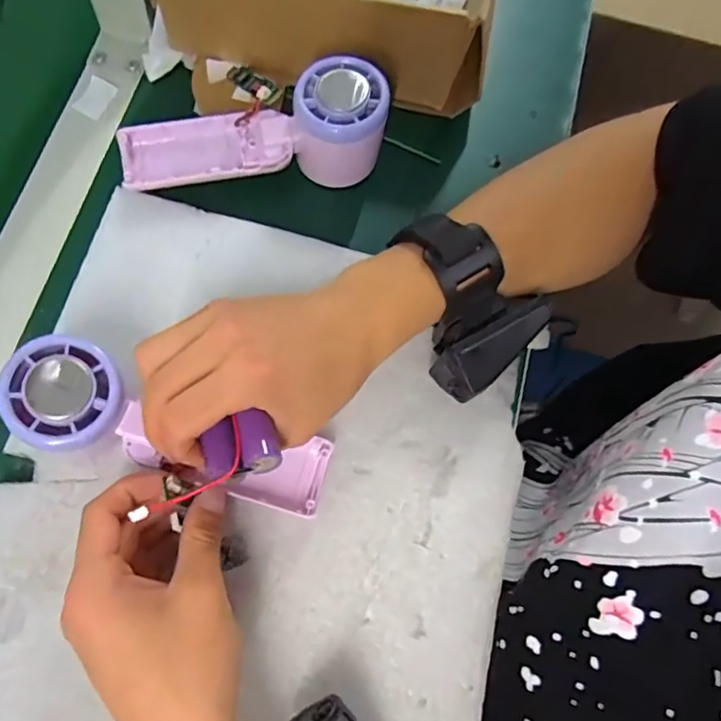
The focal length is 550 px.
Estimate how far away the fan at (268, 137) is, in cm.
34.3
